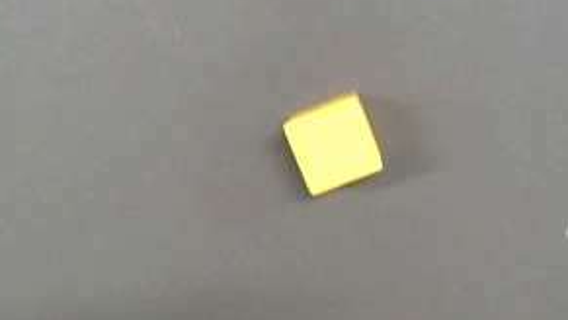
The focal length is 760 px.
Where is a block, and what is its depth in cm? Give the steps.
Position in the image: (330, 135)
Edge pixels: (318, 106), (348, 182)
Span in the image = √((348 - 318)² + (182 - 106)²) = 82 px
Actual span ≈ 5.3 cm
Depth = focal length × actual span / span in the image = 760 × 5.3 / 82 = 49.1 cm
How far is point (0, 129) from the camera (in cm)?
54.4
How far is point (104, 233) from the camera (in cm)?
55.8
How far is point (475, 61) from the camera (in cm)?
52.2
